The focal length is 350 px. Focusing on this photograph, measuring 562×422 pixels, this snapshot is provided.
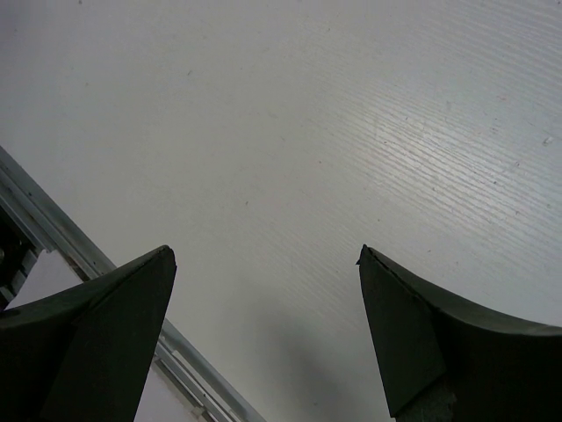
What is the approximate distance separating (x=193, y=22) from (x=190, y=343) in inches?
12.03

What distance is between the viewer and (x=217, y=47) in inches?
12.65

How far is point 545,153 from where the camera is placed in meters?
0.217

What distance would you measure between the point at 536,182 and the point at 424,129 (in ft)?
0.256

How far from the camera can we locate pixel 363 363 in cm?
24.9

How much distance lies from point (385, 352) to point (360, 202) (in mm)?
158

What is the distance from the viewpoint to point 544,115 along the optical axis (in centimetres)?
21.9

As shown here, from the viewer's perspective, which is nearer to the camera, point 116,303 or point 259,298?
point 116,303

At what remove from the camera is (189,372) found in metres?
0.306

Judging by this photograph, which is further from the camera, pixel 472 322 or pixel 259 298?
pixel 259 298

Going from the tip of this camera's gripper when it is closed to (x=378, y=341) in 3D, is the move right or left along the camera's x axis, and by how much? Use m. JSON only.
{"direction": "right", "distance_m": 0.041}

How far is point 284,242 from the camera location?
280mm

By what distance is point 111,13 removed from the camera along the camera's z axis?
0.380 meters

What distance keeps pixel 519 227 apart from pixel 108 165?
14.65 inches

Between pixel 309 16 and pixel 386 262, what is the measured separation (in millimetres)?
249

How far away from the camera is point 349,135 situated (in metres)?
0.267

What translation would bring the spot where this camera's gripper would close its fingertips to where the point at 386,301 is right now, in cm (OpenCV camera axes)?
(4.1, 1.1, -3.7)

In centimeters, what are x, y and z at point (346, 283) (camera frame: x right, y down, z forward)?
(4.9, 5.0, 25.9)

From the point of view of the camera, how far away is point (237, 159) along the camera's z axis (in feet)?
0.995

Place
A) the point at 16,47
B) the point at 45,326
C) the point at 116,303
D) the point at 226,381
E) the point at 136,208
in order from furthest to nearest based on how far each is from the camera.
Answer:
the point at 16,47
the point at 136,208
the point at 226,381
the point at 116,303
the point at 45,326

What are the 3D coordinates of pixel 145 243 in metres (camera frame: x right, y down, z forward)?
(-0.133, 0.026, 0.336)

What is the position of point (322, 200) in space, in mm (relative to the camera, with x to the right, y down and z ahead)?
(33, -13, 271)

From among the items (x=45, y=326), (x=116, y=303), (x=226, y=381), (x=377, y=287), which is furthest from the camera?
(x=226, y=381)

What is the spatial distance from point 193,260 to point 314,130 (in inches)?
6.17

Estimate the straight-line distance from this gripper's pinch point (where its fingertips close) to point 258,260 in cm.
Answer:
14.0

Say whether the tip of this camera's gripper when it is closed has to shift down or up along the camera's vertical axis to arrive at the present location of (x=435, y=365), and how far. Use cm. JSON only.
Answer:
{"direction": "down", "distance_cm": 1.7}

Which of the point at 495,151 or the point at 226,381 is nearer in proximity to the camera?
the point at 495,151
